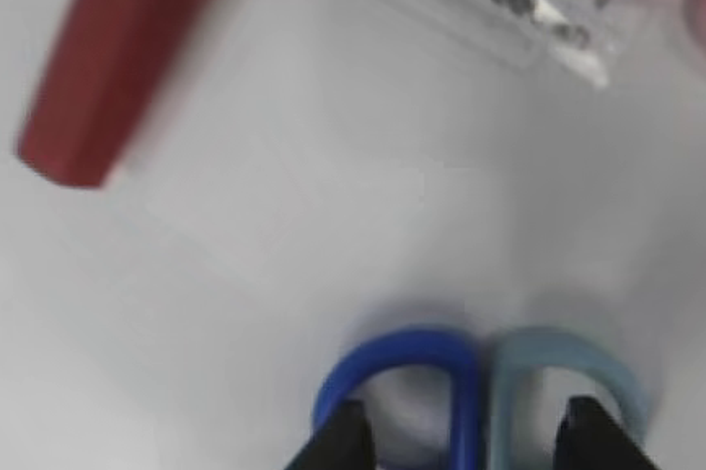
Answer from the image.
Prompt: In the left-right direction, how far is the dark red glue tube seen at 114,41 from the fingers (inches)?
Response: left by 1.6 inches

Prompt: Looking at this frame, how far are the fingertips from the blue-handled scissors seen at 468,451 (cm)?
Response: 0.7 centimeters

